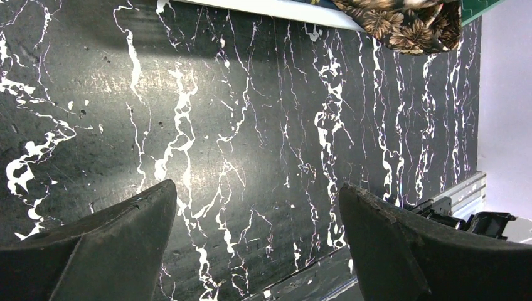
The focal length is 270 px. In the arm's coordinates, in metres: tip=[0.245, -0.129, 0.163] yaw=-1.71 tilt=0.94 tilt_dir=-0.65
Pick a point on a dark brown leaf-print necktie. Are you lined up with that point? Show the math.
Dark brown leaf-print necktie: pixel (416, 25)
Where the gripper would land if it went straight down: (176, 158)
Error right in the picture ≈ 0.172 m
Error up in the picture ≈ 0.121 m
Picture right, in the arm's axes = (cos(yaw), sin(yaw)) = (cos(-1.71), sin(-1.71)) = (-0.139, -0.990)
Picture up, in the arm's axes = (-sin(yaw), cos(yaw)) = (0.990, -0.139)
Move = error right × picture right + error up × picture up = 0.172 × (-0.139, -0.990) + 0.121 × (0.990, -0.139) = (0.096, -0.187) m
New position = tip + move = (0.245, -0.129) + (0.096, -0.187) = (0.341, -0.316) m
Length of the move = √(0.096² + (-0.187)²) = 0.210 m
Lined up (within 0.02 m)? 0.210 ≥ 0.02, so no
